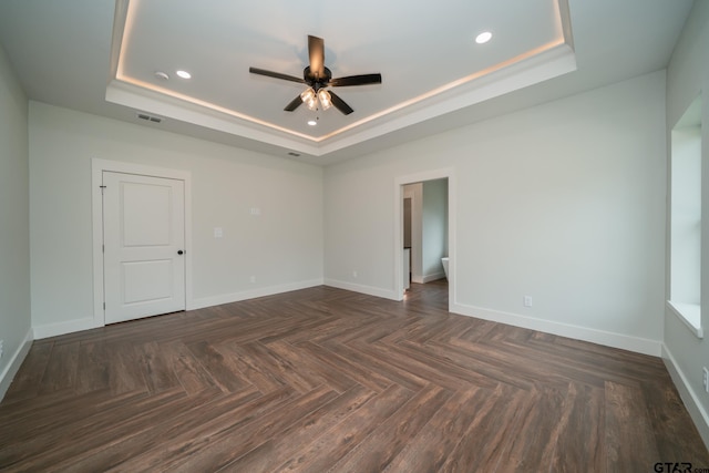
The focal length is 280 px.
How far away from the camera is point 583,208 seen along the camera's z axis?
10.1 feet

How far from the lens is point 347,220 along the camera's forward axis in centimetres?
588

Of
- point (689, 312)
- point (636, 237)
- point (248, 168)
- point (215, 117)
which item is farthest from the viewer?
point (248, 168)

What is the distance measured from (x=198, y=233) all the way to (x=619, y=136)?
5.63 m

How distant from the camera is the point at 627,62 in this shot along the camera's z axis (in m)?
2.53

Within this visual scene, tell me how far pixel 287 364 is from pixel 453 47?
3.38 metres

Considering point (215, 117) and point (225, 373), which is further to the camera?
point (215, 117)

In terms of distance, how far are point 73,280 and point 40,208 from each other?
92cm

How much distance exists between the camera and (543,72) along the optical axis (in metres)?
2.80

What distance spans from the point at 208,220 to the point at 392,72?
3.63 metres

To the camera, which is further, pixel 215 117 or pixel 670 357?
pixel 215 117

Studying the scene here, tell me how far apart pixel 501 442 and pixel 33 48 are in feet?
15.0

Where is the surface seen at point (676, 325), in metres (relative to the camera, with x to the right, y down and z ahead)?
(2.64, 0.73, 2.28)

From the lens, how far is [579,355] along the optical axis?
108 inches

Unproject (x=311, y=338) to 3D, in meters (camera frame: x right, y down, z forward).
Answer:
(-0.50, 1.19, 3.26)

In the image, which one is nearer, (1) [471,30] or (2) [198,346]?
(1) [471,30]

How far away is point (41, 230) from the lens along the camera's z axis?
129 inches

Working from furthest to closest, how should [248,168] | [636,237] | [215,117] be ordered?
1. [248,168]
2. [215,117]
3. [636,237]

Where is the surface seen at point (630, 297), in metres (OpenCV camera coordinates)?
(2.81, 0.62, 2.83)

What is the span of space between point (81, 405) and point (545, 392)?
11.3ft

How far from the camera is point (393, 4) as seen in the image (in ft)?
7.03

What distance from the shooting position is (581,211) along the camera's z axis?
10.1 feet

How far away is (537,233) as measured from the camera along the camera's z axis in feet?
11.1
